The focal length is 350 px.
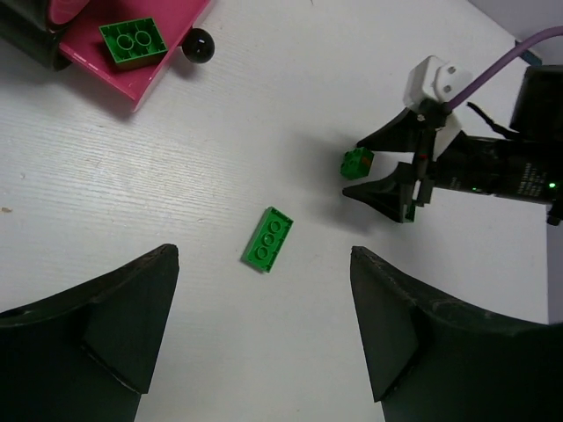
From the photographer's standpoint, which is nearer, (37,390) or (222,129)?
(37,390)

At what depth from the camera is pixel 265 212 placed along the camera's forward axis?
37.6 centimetres

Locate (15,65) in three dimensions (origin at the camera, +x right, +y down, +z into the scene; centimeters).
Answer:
(-21.3, -12.2, 28.1)

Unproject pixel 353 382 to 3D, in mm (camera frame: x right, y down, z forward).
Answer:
(95, 205, 417)

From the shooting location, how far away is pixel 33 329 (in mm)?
63

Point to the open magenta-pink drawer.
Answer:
(171, 48)

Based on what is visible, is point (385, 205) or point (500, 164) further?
point (385, 205)

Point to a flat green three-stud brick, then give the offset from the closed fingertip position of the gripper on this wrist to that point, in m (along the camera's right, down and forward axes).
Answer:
(268, 239), offset (-0.001, 0.010, 0.222)

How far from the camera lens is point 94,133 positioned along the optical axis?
12.02 inches

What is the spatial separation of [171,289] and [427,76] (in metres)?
0.250

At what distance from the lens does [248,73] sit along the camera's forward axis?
385mm

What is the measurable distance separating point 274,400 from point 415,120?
1.098 ft

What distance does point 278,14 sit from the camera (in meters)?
0.411

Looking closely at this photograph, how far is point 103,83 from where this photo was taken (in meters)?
0.312

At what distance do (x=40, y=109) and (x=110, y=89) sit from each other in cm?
6.0

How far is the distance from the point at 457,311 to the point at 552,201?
0.977 ft

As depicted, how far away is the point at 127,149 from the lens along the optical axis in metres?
0.318

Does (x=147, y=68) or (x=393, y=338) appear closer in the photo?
(x=393, y=338)

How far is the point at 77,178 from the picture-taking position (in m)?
0.296
